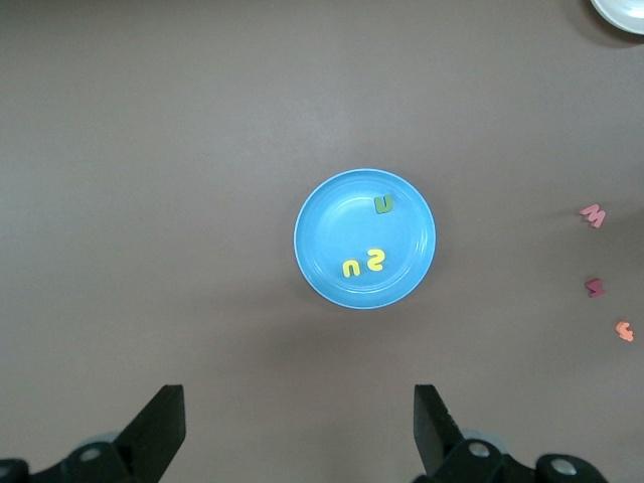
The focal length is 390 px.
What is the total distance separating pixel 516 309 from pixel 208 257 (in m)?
0.466

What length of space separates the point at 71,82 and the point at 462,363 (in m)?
0.693

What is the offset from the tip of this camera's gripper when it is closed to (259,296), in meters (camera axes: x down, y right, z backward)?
(0.012, -0.087, -0.412)

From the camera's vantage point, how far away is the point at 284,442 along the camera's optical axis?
607mm

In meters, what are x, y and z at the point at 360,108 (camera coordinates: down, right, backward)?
(-0.192, 0.050, -0.542)

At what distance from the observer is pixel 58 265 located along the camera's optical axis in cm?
56.4

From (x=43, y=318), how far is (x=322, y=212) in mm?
443

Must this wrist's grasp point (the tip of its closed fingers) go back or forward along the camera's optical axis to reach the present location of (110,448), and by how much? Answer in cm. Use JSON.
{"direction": "back", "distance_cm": 5.6}

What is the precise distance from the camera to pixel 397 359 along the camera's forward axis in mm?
593

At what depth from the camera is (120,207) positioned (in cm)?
55.5

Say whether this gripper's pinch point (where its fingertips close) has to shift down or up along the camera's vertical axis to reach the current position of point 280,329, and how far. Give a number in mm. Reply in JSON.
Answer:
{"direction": "down", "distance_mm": 63}

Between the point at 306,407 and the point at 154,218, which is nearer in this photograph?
the point at 154,218

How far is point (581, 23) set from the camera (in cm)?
53.3

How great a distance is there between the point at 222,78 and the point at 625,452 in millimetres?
841

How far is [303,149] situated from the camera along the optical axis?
0.549 metres

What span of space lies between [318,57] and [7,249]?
1.713ft

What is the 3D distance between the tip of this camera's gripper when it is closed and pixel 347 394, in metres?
0.468

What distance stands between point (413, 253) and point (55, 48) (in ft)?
1.855

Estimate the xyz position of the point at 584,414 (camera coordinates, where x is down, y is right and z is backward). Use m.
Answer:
(0.266, 0.410, -0.611)

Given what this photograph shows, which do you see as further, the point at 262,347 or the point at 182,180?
the point at 262,347

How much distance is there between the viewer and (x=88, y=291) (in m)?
0.570

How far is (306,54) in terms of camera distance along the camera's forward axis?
1.743 feet

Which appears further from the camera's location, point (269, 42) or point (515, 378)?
point (515, 378)

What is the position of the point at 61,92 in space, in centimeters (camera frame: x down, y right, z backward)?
(-21.2, -36.2, -53.2)

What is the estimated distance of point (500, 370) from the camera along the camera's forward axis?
599 millimetres
